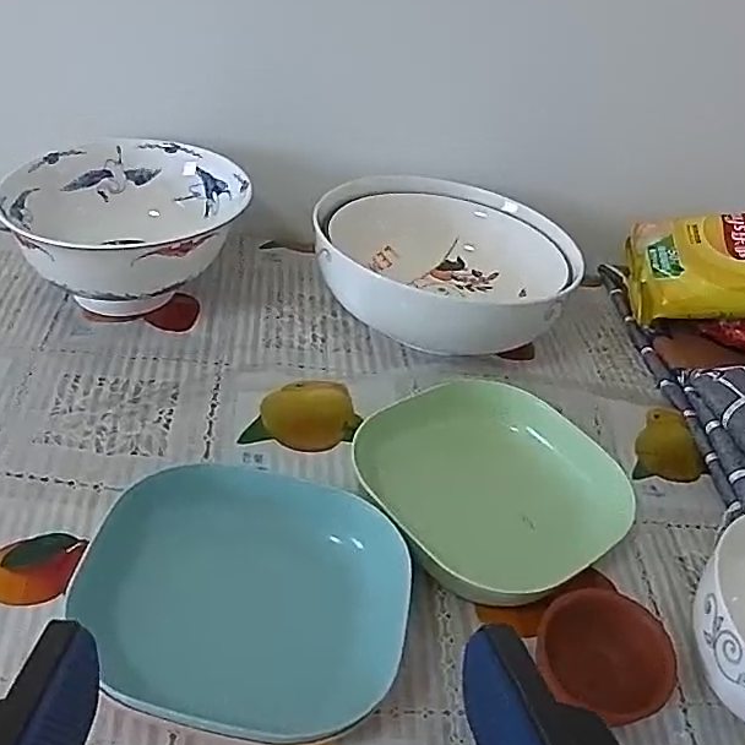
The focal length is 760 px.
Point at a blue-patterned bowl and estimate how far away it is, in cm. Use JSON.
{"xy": [121, 217], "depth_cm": 56.9}
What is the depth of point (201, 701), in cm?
30.6
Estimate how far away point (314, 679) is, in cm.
31.8
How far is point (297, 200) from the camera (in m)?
0.61
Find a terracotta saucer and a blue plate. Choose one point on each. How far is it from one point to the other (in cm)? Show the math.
Terracotta saucer: pixel (609, 652), depth ≈ 33.0 cm
Blue plate: pixel (244, 603), depth ≈ 34.6 cm
Offset in the image plane ≈ 17.7 cm
Depth offset = 34.6 − 33.0 = 1.6 cm
Total distance = √(offset in the image plane² + depth offset²) = √(17.7² + 1.6²) = 17.8 cm
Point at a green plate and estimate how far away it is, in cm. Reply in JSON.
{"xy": [495, 489], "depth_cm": 41.9}
